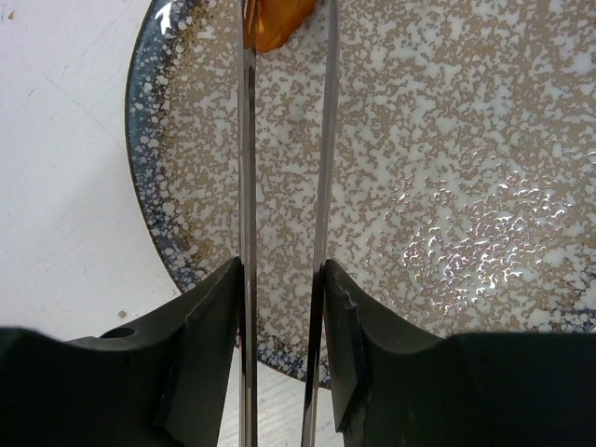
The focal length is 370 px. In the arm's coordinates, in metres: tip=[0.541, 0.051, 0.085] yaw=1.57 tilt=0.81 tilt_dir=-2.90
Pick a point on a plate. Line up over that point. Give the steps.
Plate: pixel (464, 207)
Where the gripper would land: (310, 248)
Error right in the picture ≈ 0.078 m
Error up in the picture ≈ 0.024 m
Picture right, in the arm's axes = (cos(yaw), sin(yaw)) = (cos(1.57), sin(1.57)) = (0.001, 1.000)
Picture up, in the arm's axes = (-sin(yaw), cos(yaw)) = (-1.000, 0.001)
Move = error right × picture right + error up × picture up = 0.078 × (0.001, 1.000) + 0.024 × (-1.000, 0.001) = (-0.024, 0.078) m
Goal = tip + move = (0.541, 0.051) + (-0.024, 0.078) = (0.517, 0.129) m
Length of the move = √((-0.024)² + 0.078²) = 0.082 m
Lined up already (within 0.02 m)? 0.082 ≥ 0.02, so no
